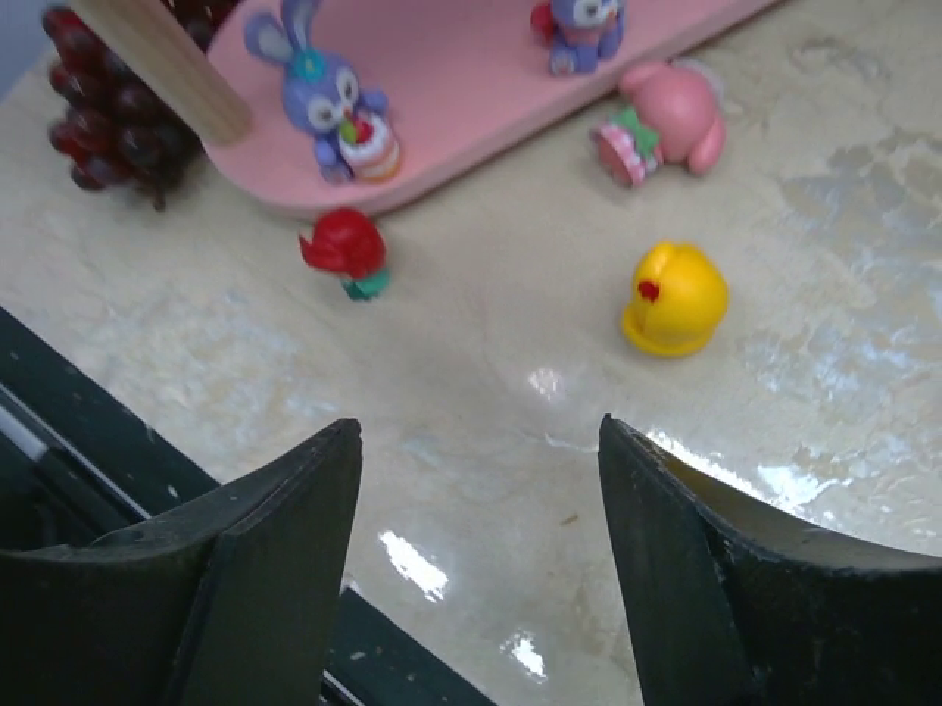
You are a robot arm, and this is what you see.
Would at least one of these be false in the camera view: 'the pink figurine is left of the gripper', 'the gripper is right of the pink figurine'?
A. no
B. yes
Answer: B
To centre the pink figurine, which direction would be productive to pan, right or left?
A. right
B. left
Answer: A
